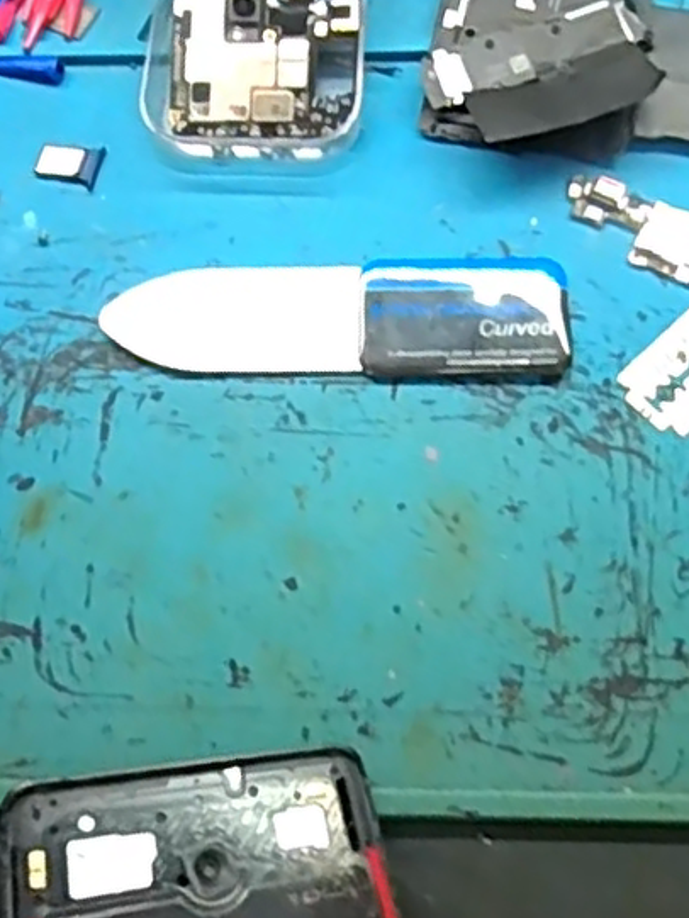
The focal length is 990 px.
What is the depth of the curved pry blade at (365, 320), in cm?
26.3
